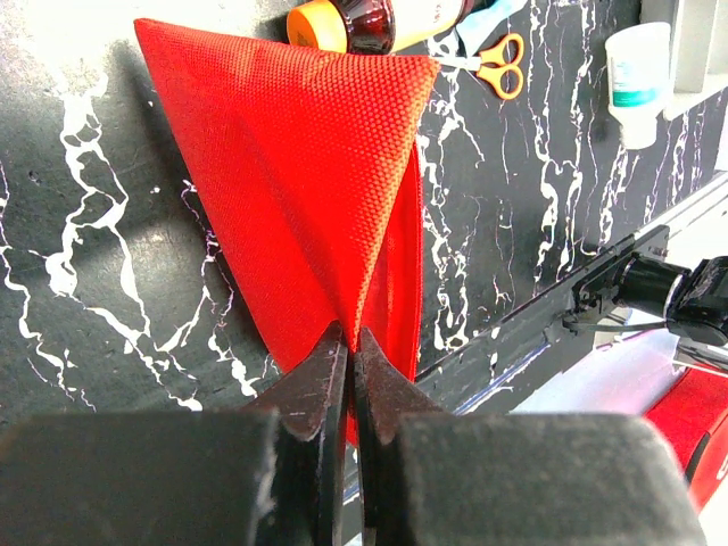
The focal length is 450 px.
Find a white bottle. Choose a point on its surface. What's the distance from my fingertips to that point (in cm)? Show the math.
Where the fingertips would meet: pixel (350, 332), depth ≈ 14.9 cm
White bottle: pixel (638, 51), depth ≈ 36.7 cm
Forward = object depth − fingertip depth = 36.7 − 14.9 = 21.8 cm
Right of the fingertips ≈ 23.7 cm
Down from the fingertips ≈ -20.6 cm
Distance = √(forward² + right² + down²) = √(21.8² + 23.7² + (-20.6)²) = 38.2 cm
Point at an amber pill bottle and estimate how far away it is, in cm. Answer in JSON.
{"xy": [378, 27], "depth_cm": 21.3}
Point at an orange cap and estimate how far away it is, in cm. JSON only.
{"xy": [314, 23], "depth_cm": 20.0}
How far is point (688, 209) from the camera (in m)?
0.60
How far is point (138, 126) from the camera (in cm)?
20.3
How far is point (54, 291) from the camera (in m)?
0.20
